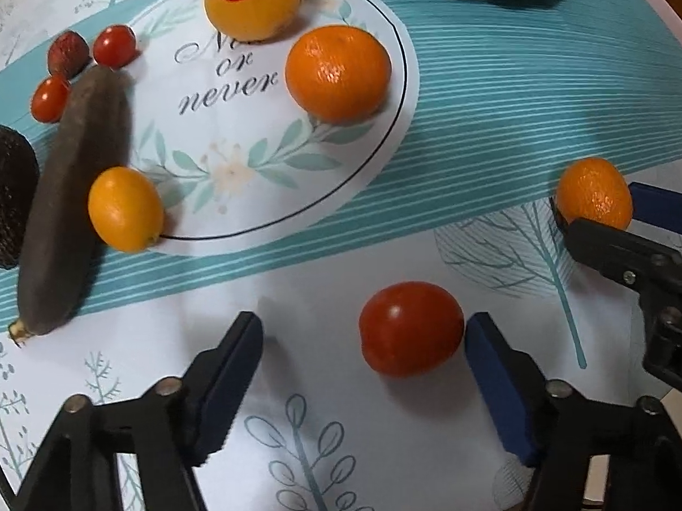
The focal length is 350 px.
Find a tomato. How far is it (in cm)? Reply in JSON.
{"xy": [413, 324], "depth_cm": 10.5}
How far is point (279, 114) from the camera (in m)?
0.150
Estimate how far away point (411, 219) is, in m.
0.141
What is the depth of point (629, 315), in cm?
13.6
